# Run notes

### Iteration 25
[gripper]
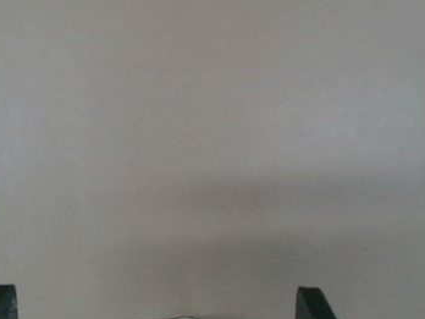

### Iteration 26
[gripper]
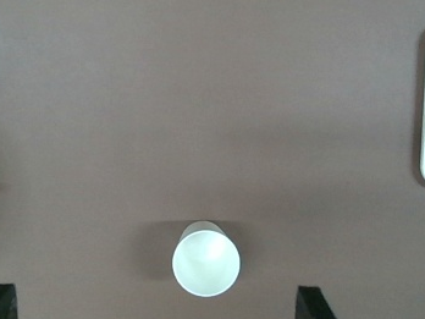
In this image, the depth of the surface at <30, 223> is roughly 59.9 cm.

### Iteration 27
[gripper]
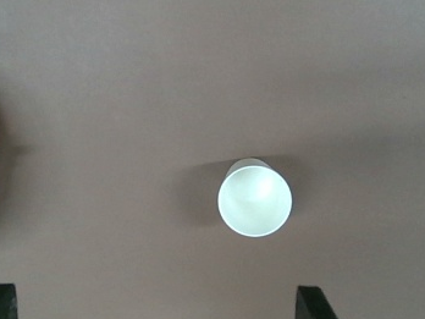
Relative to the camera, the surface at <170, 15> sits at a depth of 53.6 cm.
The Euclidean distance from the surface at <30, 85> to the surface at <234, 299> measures 36.9 cm.
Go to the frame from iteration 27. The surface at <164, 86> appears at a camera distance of 55.4 cm.
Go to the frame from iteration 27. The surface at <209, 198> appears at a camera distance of 58.6 cm.
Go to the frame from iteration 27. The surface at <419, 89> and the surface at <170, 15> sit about 30.5 cm from each other.
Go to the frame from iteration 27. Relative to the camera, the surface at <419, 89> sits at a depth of 56.4 cm.
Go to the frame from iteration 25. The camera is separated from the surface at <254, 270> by 46.6 cm.
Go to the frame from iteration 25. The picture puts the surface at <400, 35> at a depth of 50.0 cm.
